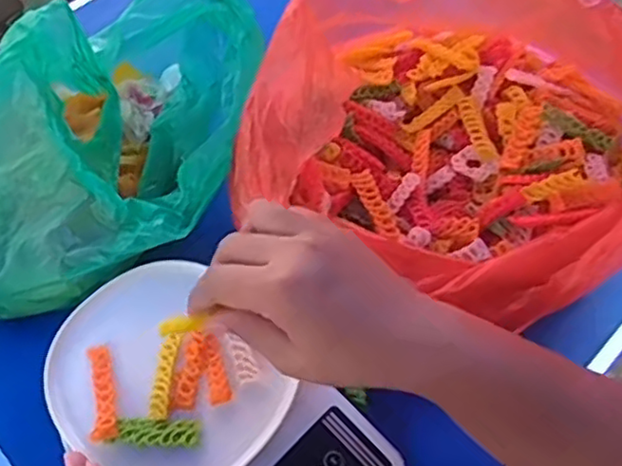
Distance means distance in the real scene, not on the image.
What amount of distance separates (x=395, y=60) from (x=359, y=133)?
0.074 m

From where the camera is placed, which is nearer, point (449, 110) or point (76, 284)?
point (76, 284)

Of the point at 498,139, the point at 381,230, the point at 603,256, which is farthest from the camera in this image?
the point at 498,139

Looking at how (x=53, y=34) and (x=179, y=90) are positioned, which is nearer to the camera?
(x=53, y=34)

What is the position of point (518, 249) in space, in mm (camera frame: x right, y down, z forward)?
(137, 10, 440)

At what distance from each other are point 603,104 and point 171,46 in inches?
14.10

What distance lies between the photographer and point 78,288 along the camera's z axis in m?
0.476

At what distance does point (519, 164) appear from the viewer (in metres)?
0.488

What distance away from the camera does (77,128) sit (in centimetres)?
54.2

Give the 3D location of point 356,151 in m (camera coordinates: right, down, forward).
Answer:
(0.035, -0.063, 0.500)

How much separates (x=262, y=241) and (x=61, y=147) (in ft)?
0.665

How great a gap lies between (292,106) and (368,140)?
4.14 inches

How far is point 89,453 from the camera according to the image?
398 mm

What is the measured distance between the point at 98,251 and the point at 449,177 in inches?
10.56

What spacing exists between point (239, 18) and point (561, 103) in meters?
0.259

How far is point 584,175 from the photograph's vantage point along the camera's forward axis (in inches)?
19.19

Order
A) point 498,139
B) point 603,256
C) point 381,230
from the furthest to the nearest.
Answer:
1. point 498,139
2. point 381,230
3. point 603,256

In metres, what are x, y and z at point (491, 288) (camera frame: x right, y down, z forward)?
(0.118, 0.036, 0.437)

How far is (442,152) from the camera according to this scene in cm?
52.7

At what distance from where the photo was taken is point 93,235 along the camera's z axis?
0.464 m

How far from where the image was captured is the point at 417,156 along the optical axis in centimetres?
51.4

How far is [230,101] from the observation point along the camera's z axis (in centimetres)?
48.6
